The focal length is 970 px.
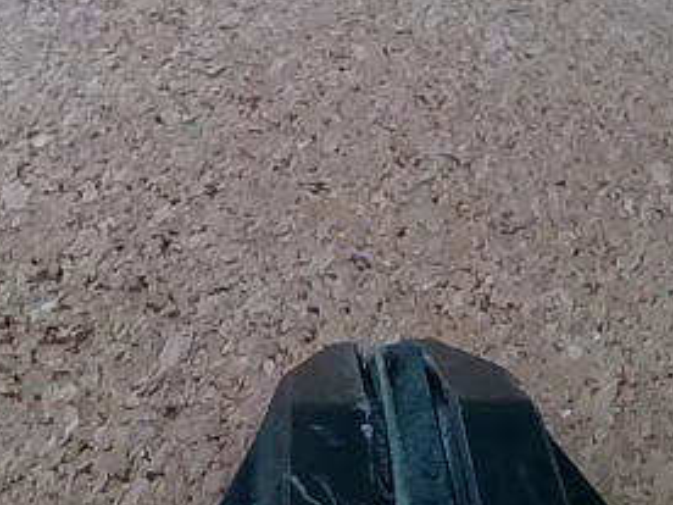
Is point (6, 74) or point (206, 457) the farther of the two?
point (6, 74)

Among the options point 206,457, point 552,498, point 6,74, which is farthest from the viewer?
point 6,74

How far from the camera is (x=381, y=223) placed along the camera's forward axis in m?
0.123

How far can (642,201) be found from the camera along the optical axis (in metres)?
0.130

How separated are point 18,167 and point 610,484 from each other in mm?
82

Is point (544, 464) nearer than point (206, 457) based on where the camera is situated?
Yes

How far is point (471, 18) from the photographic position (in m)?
0.155

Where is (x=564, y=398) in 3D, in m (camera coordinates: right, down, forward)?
(0.026, 0.017, 0.108)

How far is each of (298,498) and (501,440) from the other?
0.016 metres

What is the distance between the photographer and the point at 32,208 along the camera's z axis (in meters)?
0.120

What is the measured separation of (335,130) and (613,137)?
0.040 metres

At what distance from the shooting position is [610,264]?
122 mm

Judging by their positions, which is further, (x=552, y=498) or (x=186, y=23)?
(x=186, y=23)

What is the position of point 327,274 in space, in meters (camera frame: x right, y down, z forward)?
(-0.001, 0.003, 0.117)

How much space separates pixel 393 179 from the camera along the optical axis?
129 millimetres

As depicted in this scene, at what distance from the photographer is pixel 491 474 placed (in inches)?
2.75

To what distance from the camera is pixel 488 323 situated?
114mm

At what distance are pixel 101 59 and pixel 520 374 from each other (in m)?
0.076

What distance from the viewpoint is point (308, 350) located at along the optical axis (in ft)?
0.357

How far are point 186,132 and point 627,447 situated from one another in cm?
7.0

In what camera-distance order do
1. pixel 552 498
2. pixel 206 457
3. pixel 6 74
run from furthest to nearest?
pixel 6 74 > pixel 206 457 > pixel 552 498

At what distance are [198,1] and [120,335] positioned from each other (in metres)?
0.066

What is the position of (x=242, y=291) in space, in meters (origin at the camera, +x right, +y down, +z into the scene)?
(-0.011, 0.005, 0.114)
